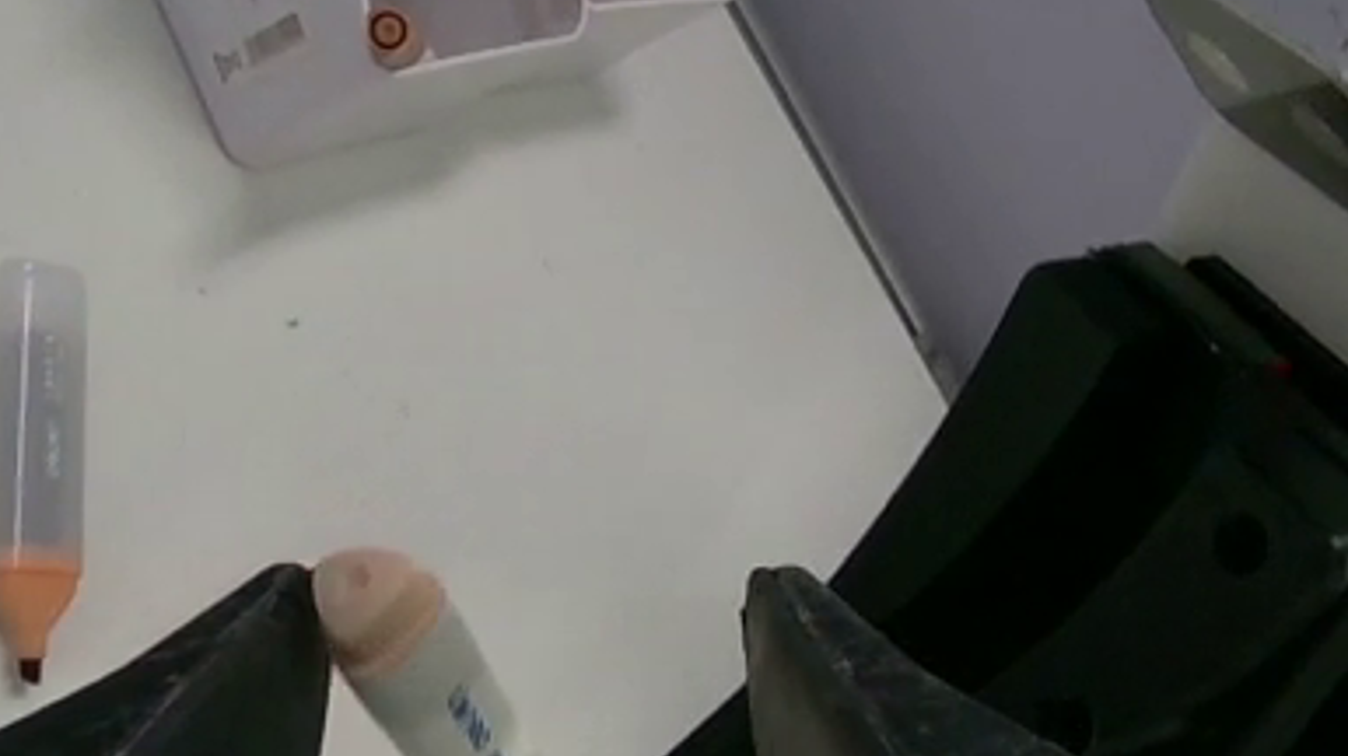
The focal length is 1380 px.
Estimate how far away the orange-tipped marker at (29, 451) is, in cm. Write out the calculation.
True span ≈ 10.2 cm
Edge pixels: (29, 264), (29, 684)
Span in the image = 684 − 264 = 420 px
Depth = focal length × true span ÷ span in the image = 1380 × 10.2 ÷ 420 = 33.5 cm
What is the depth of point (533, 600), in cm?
44.3
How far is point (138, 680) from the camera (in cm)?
10.7
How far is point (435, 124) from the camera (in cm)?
45.9
